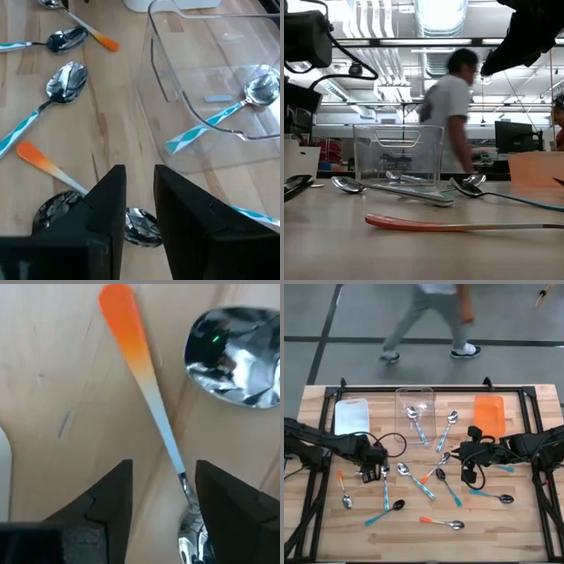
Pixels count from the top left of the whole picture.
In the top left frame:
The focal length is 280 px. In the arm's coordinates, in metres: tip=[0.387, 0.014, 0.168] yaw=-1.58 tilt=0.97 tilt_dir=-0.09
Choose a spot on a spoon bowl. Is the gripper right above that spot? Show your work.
Spoon bowl: pixel (141, 226)
Spot straight below the gripper: (108, 259)
Gap right in the image: about 0.026 m
Gap up in the image: about 0.023 m
Image right, in the arm's axes = (cos(yaw), sin(yaw)) = (cos(-1.58), sin(-1.58)) = (-0.009, -1.000)
Image up, in the arm's axes = (-sin(yaw), cos(yaw)) = (1.000, -0.009)
Move = gap right * image right + gap up * image up = 0.026 * (-0.009, -1.000) + 0.023 * (1.000, -0.009) = (0.023, -0.026) m
New position = tip + move = (0.387, 0.014) + (0.023, -0.026) = (0.410, -0.012) m
Length of the move = sqrt(0.023^2 + (-0.026)^2) = 0.035 m
Lined up (within 0.02 m)? 0.035 >= 0.02, so no
